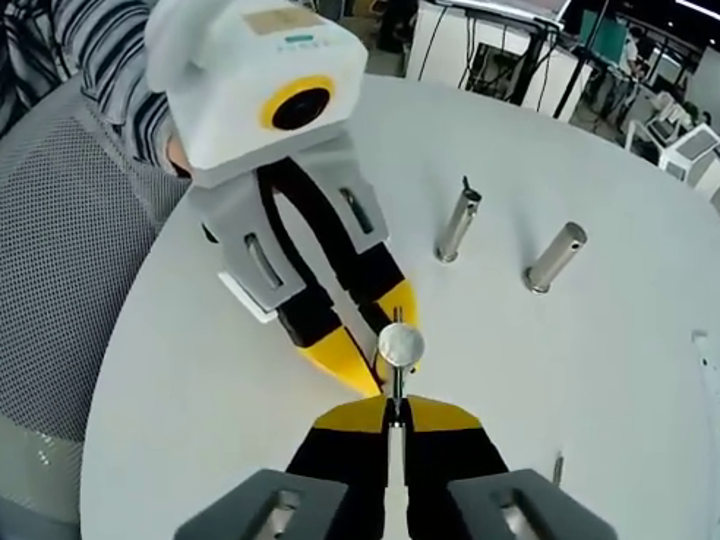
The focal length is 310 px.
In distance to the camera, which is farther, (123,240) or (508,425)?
(123,240)

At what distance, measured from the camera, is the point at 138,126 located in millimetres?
123

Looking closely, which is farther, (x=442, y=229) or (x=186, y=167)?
(x=442, y=229)

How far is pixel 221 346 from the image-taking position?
180 millimetres

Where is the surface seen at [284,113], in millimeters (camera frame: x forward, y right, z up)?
(92, -26, 52)

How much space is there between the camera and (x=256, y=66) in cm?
7.1

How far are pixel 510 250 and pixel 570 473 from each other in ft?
0.61

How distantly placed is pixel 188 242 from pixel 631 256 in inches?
17.90

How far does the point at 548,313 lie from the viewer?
20.9cm

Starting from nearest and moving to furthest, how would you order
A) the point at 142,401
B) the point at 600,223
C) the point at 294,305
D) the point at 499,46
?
1. the point at 294,305
2. the point at 142,401
3. the point at 600,223
4. the point at 499,46

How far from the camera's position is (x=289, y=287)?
129 mm

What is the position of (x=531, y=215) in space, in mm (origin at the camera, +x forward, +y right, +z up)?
(273, 172, 54)

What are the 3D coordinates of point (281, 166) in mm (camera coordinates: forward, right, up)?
(139, -38, 49)

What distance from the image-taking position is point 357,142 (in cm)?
31.5

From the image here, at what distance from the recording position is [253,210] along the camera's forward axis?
12.8 centimetres

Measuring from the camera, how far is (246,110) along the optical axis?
83 millimetres

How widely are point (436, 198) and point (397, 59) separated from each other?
3266 millimetres

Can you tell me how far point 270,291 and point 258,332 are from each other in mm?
74

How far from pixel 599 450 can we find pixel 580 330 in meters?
0.10

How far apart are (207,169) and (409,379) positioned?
15.5cm

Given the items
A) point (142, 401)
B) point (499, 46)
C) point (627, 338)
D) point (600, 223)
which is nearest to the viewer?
point (142, 401)

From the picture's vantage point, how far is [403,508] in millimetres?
132

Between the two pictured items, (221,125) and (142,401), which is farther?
(142,401)
